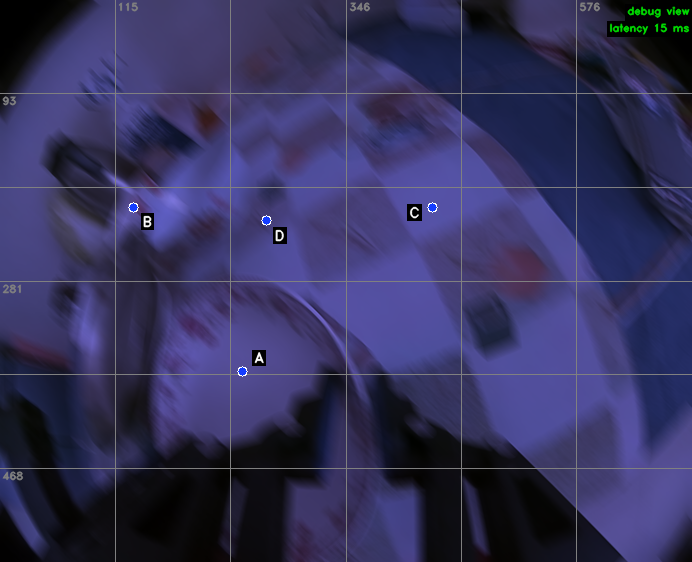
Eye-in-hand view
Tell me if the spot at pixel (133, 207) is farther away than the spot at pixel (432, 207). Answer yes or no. Yes.
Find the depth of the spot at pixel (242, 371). 158 millimeters.
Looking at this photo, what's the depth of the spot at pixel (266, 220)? 196 millimeters.
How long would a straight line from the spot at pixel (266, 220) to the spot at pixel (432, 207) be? 127 millimeters.
